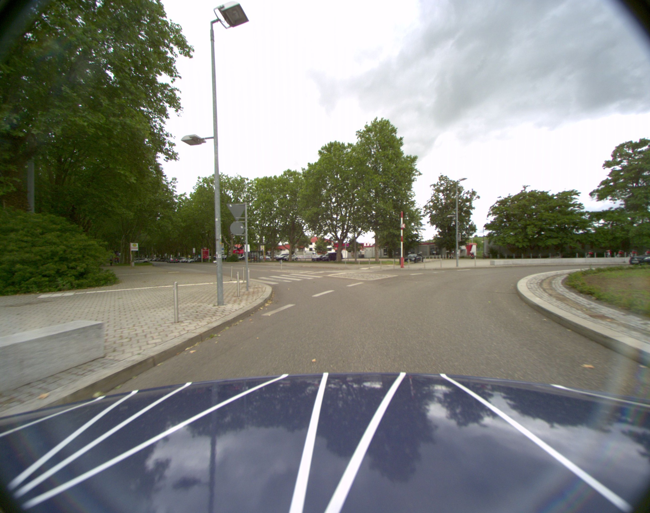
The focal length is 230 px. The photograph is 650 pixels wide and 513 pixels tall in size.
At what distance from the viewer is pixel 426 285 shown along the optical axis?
38.7ft

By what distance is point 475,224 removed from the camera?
43065mm

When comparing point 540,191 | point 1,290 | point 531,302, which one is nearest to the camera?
point 531,302

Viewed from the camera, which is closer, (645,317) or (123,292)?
(645,317)

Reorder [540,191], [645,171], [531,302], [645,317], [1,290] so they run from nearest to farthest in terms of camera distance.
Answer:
[645,317] < [531,302] < [1,290] < [645,171] < [540,191]

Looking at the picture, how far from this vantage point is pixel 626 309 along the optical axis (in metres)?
5.11

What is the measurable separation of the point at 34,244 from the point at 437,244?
49.8m

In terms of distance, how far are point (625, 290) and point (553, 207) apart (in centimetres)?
3617

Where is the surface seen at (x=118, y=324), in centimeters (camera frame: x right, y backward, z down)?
(-510, -559, 159)

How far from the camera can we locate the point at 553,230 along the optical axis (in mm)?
32644

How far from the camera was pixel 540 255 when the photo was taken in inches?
1327

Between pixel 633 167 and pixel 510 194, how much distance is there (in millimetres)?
12308

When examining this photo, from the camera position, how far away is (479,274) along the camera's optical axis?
1659 centimetres

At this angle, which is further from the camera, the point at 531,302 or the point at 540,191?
the point at 540,191

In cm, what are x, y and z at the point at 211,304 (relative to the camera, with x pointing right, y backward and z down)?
(-388, -768, 152)

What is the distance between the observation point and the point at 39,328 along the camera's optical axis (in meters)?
5.31

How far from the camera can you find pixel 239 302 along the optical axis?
7.99 metres

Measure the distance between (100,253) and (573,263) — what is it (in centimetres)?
3817

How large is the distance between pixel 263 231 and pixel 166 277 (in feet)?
139

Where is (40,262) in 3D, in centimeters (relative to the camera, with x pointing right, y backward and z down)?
(-1242, -992, 16)

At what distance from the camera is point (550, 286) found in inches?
377

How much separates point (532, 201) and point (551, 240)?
620cm

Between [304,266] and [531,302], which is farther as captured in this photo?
[304,266]
